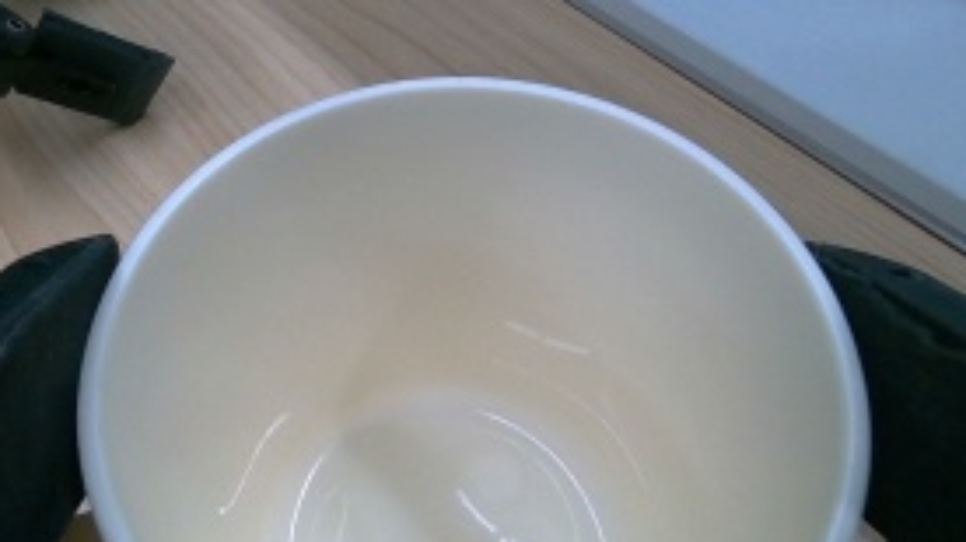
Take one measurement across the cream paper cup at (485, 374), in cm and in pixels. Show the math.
True size ≈ 8.0 cm
Endpoints: (82, 374), (859, 374)
Size in pixels = 859 − 82 = 777 px
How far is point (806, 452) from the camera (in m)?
0.080
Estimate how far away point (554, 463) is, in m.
0.122
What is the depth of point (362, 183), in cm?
10.4
